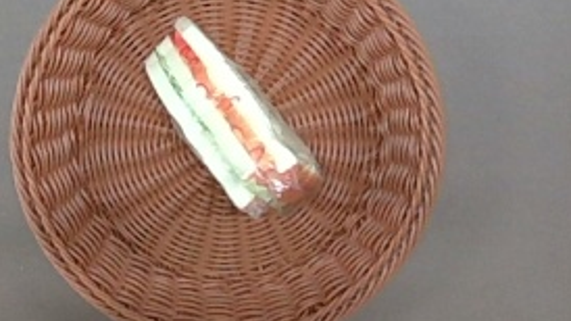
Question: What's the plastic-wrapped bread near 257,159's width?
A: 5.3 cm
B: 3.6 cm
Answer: A

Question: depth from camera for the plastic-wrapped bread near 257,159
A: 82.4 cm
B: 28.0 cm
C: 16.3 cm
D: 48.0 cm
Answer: D

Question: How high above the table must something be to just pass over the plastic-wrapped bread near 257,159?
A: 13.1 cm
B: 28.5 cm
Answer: A

